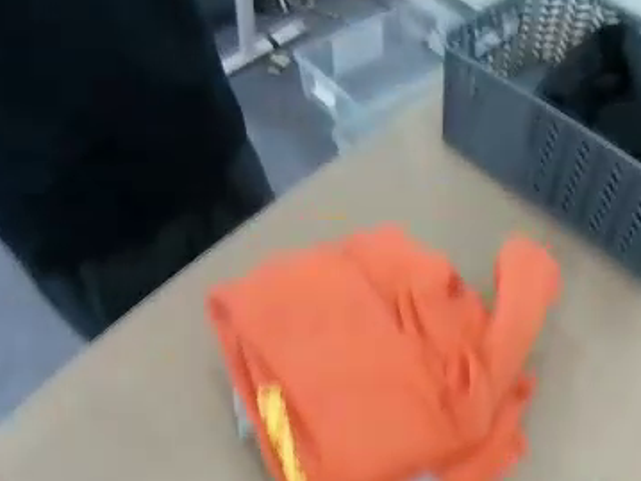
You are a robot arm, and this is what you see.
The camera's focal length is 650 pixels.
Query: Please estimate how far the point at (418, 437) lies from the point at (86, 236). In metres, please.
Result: about 0.513 m
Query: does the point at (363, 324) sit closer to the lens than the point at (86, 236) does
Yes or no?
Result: yes
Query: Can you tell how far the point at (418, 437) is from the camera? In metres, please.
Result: about 0.409 m
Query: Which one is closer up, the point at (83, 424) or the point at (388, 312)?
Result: the point at (388, 312)
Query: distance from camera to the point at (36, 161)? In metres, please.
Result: about 0.655 m
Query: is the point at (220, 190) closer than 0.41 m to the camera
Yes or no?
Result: no
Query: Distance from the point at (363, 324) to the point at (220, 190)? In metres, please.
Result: about 0.438 m
